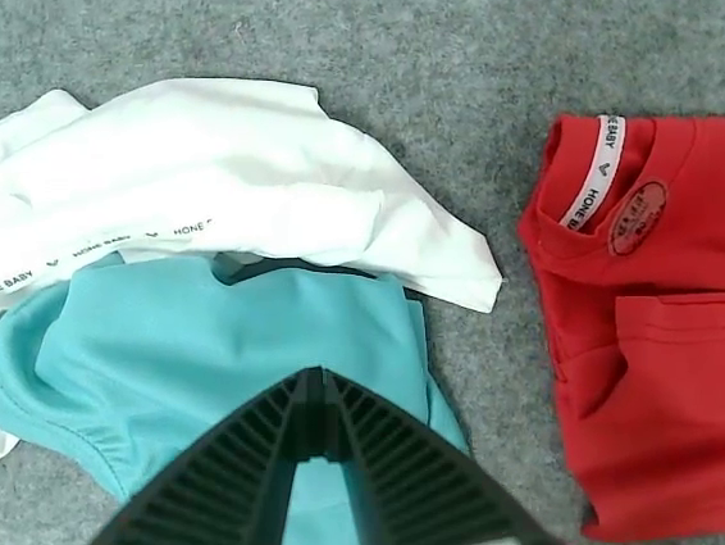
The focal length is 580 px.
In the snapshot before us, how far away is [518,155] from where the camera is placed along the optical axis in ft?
0.897

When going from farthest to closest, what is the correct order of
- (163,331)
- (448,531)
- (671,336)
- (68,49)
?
1. (68,49)
2. (671,336)
3. (163,331)
4. (448,531)

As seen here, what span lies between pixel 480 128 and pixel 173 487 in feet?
0.746

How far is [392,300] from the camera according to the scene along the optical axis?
0.815 feet

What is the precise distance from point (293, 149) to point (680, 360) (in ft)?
0.614

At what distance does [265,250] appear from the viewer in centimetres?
23.3

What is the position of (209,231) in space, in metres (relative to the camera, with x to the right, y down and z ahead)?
(-0.061, -0.016, 0.231)

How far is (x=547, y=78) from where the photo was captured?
27.5 centimetres

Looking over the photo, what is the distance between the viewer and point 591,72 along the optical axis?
0.897 ft

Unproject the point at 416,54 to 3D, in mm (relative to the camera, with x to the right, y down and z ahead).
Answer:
(26, -103, 278)

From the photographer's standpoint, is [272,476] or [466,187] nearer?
[272,476]

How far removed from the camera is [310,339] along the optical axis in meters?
0.230

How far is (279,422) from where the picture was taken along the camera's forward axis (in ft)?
0.367

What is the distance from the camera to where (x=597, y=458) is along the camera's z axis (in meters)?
0.253

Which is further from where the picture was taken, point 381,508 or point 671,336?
point 671,336

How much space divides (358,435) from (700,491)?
21.6 centimetres

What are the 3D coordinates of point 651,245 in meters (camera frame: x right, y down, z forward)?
(0.123, -0.011, 0.250)

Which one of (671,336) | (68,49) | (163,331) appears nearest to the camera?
(163,331)

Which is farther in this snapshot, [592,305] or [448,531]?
[592,305]

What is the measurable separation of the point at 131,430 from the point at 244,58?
0.180 m

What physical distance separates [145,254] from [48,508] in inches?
5.79

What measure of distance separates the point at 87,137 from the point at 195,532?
202mm

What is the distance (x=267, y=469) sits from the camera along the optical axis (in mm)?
97
